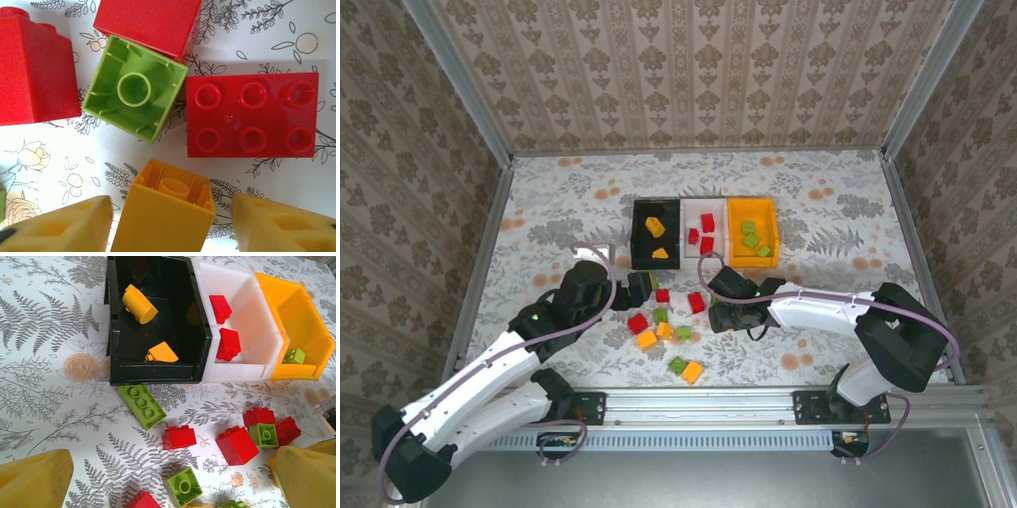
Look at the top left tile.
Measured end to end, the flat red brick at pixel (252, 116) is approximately 46 millimeters.
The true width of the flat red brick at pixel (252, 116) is 31 millimeters.
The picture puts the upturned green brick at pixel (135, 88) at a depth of 95 millimeters.
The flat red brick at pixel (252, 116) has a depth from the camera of 76 millimeters.
